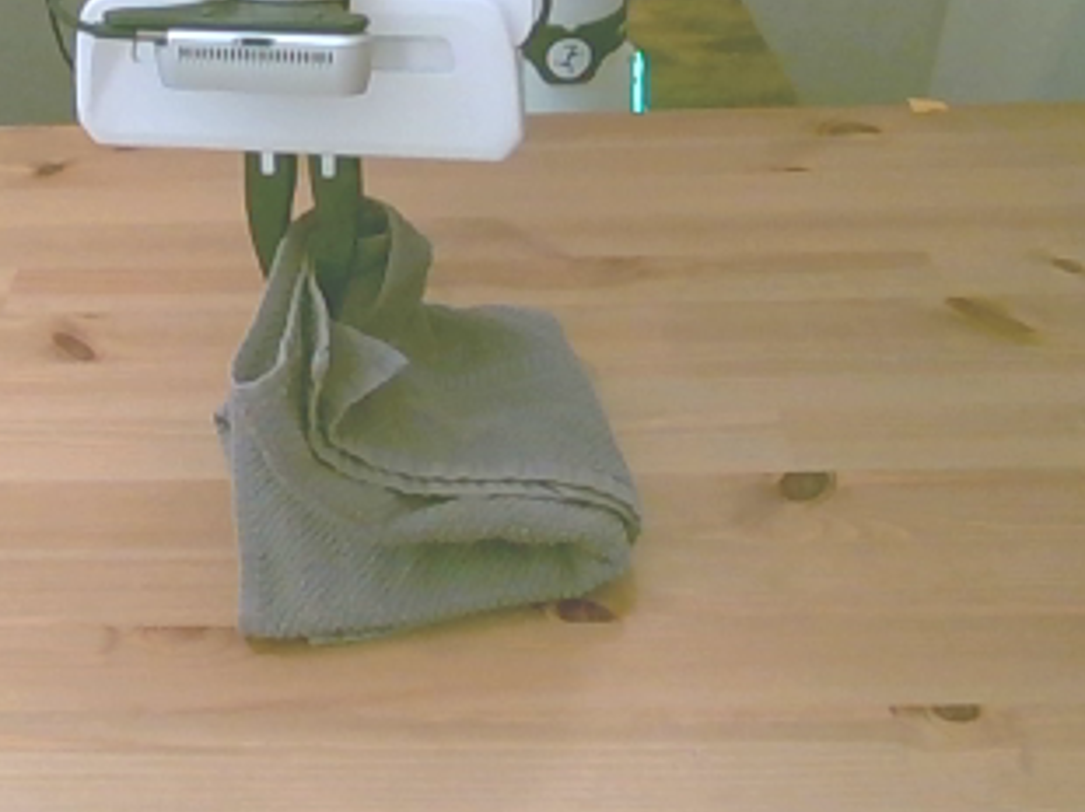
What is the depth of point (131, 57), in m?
0.60
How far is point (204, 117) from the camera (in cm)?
60.1
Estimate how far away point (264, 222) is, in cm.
62.1
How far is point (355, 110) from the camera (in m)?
0.59
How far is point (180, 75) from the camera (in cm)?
59.6
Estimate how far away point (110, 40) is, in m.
0.60
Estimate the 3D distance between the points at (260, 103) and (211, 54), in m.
0.03
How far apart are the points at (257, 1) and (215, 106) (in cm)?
5.7
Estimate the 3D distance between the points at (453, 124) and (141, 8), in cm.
14.4
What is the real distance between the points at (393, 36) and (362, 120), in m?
0.04
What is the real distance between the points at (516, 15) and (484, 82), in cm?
3.2
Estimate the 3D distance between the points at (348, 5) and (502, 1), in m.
0.07
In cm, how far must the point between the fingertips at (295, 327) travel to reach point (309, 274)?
3.6
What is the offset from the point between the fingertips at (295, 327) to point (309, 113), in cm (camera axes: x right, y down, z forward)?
0.9, -9.8, -5.9
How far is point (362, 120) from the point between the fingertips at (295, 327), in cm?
11.8
